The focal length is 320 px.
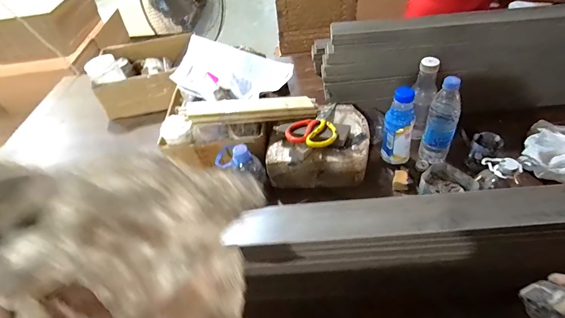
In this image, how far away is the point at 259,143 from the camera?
0.73 m

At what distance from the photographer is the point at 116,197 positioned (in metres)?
0.19

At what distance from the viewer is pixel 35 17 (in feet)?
5.72

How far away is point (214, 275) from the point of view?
0.984ft

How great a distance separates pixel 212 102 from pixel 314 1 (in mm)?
971

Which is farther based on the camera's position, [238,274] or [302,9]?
[302,9]

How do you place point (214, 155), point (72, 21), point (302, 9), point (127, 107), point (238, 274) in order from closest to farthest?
point (238, 274)
point (214, 155)
point (127, 107)
point (302, 9)
point (72, 21)

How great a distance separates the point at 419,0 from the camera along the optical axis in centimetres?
110.5

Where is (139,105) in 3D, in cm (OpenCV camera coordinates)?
(-42.6, -15.9, 99.0)

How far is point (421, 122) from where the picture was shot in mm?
782

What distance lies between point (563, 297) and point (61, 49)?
7.541 ft

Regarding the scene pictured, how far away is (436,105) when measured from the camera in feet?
2.31

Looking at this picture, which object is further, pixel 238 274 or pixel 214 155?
pixel 214 155

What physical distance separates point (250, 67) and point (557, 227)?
0.73 metres

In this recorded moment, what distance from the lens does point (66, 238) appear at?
17.3 cm

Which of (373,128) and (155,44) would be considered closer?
(373,128)

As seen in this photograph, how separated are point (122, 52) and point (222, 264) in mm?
1039

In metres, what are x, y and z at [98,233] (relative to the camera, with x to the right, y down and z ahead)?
(-0.101, 0.041, 0.183)

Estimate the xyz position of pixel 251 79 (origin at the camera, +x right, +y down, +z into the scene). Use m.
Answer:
(-0.081, -0.212, 0.876)

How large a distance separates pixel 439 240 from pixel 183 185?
361 mm

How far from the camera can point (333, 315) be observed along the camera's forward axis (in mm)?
594

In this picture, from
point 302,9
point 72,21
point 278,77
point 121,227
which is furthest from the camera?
point 72,21

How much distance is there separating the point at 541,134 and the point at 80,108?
4.769ft
